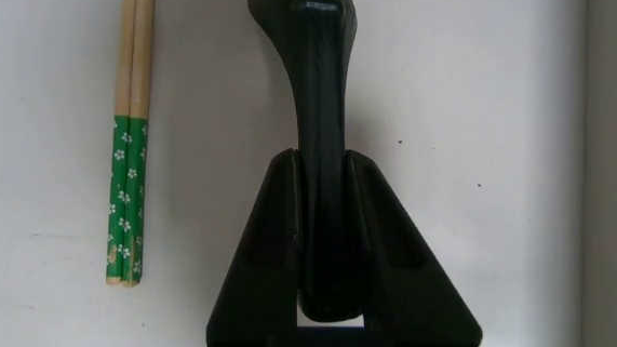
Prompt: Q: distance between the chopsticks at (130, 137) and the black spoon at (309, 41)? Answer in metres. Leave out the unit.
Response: 0.093

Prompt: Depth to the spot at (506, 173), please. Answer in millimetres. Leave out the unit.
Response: 171

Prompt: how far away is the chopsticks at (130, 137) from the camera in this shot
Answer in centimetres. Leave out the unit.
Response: 15.2

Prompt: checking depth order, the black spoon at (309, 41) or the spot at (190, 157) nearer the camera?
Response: black spoon at (309, 41)

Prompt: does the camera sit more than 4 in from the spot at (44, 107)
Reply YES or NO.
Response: YES

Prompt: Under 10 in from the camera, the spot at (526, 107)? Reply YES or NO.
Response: YES

